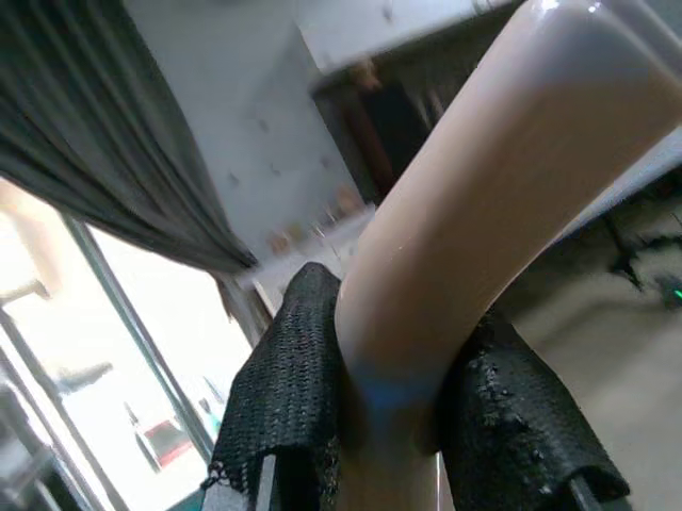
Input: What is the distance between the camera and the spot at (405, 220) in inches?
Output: 2.4
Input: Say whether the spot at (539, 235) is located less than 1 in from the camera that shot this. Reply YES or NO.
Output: NO
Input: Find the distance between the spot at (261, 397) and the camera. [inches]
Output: 2.2
